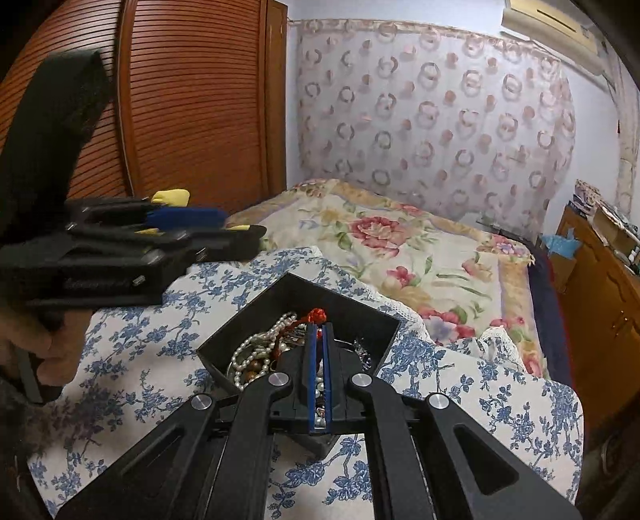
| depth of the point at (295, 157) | 214.2 cm |
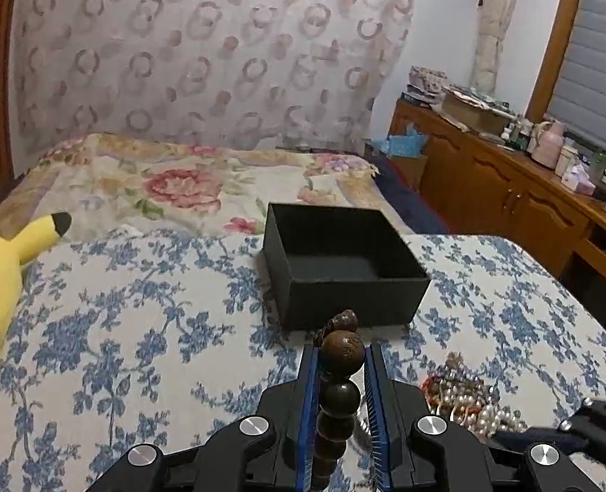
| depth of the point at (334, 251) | 41.8 cm |
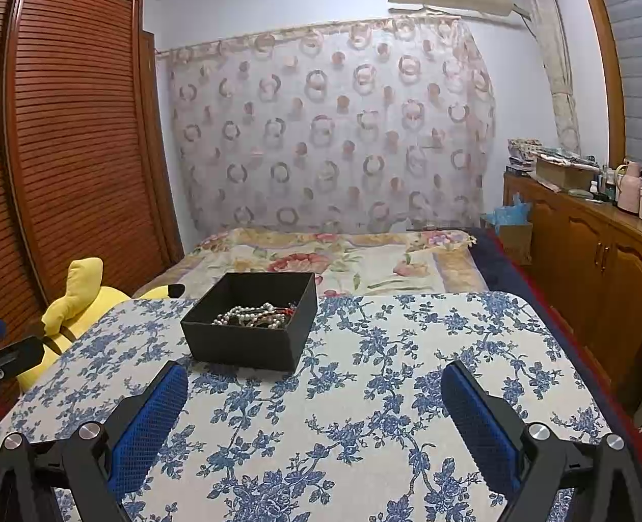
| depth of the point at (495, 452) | 6.2 cm |
